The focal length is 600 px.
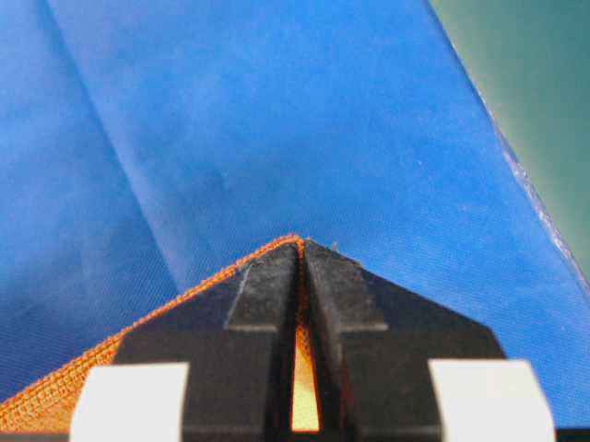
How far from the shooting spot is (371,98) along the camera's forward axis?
305 millimetres

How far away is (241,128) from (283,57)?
4.4 centimetres

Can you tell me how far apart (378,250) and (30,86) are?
7.14 inches

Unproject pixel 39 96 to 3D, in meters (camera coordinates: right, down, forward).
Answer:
(-0.118, -0.063, 0.281)

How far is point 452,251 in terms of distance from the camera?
0.955 ft

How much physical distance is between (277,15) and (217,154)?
82 mm

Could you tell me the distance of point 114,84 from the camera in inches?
11.30

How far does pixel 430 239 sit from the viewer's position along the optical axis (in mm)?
291

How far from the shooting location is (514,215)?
11.83 inches

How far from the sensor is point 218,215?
0.279 metres

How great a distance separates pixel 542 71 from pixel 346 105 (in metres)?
0.112

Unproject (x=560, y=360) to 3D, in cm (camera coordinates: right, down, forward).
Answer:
(12.8, 6.2, 28.4)

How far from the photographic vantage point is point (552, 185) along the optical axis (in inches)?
12.14

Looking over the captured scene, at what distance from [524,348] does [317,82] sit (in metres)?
0.164

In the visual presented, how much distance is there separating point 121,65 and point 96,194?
0.216 feet

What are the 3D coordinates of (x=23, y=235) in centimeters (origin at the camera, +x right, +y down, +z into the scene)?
(-11.8, 0.2, 26.3)

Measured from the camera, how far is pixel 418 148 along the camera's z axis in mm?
302

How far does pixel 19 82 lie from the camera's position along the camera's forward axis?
28.1cm
